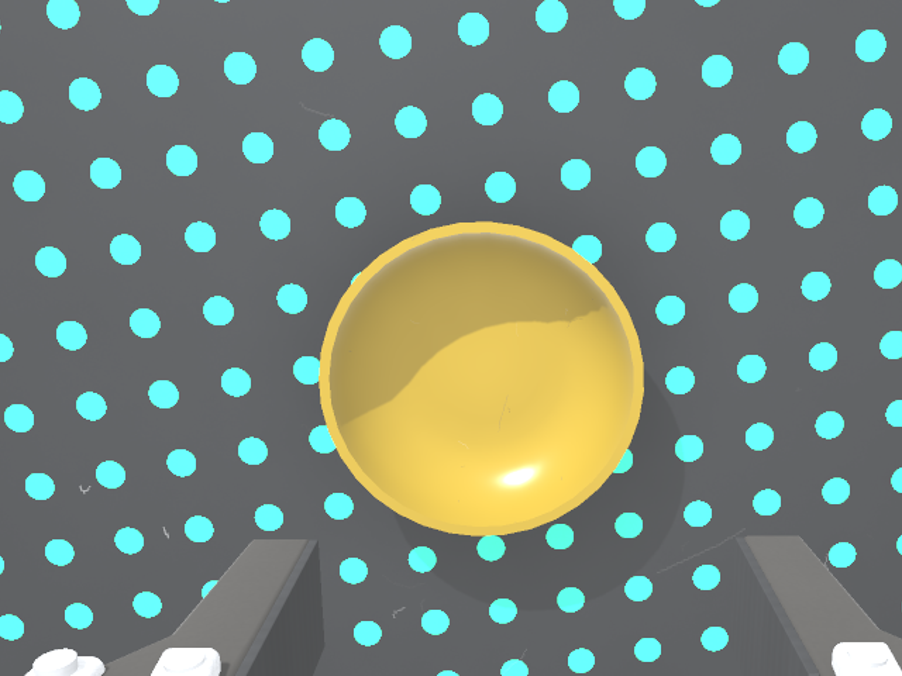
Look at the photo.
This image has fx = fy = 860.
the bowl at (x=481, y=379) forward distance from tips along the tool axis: 5 inches.
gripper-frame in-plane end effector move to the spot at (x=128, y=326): Left 5 inches; up 1 inch.
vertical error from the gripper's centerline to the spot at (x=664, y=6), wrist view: Up 4 inches.
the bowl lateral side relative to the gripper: Left.
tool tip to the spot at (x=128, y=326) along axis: 5 inches.
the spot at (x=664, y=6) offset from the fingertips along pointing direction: 5 inches.
